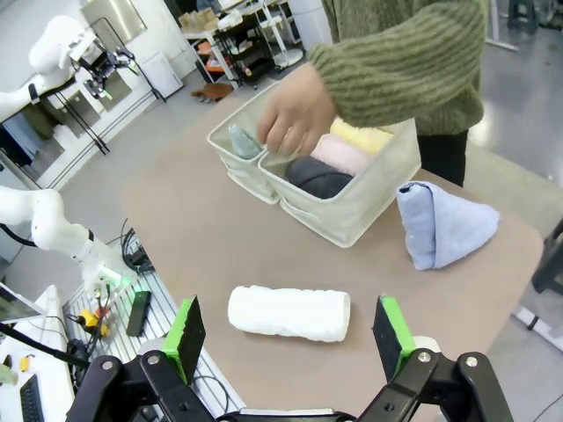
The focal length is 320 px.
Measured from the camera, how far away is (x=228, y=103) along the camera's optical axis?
116.9cm

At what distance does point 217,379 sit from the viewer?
2.259 feet

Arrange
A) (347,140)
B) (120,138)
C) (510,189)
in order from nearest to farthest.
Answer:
(347,140)
(510,189)
(120,138)

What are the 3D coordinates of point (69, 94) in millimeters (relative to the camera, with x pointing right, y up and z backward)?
(-2752, 1611, -3271)

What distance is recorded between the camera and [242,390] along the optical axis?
0.517 metres

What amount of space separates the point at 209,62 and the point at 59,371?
3.379 meters

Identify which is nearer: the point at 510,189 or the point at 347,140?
the point at 347,140

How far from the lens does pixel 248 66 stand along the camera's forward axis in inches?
124.19

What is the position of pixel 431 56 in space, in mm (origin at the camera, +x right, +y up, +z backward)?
(195, 212, -348)

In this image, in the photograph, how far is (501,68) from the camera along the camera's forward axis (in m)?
2.048

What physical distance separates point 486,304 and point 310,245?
362mm

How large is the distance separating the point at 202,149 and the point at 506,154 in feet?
5.678

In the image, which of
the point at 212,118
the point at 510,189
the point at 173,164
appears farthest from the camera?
the point at 510,189

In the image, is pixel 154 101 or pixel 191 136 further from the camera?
pixel 154 101

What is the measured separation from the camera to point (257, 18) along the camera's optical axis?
9.316 feet

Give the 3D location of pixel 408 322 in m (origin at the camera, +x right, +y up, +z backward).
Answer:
(0.212, -0.174, -0.488)

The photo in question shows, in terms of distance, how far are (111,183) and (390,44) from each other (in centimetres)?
331.6

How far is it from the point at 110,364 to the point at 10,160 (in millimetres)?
4642

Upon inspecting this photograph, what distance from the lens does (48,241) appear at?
2.395 ft

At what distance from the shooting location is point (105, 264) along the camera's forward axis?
95.4cm

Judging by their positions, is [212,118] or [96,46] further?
[212,118]

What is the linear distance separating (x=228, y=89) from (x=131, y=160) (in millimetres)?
1322

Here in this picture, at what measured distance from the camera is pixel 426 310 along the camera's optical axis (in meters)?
0.486
